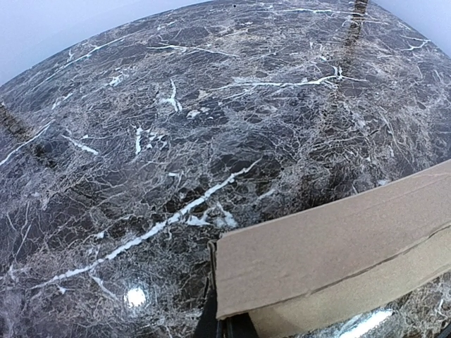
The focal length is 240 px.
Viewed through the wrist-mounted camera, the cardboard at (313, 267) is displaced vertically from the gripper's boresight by 2.2 cm up.
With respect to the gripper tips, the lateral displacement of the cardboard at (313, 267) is 3.2 cm right.
